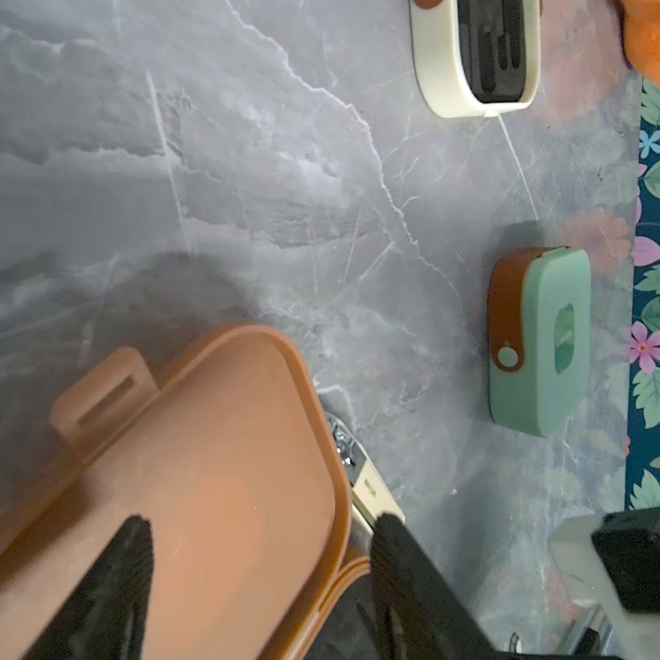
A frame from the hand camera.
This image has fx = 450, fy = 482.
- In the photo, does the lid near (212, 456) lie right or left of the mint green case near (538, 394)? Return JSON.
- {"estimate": "left"}
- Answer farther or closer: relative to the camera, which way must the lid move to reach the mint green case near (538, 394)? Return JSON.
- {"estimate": "farther"}
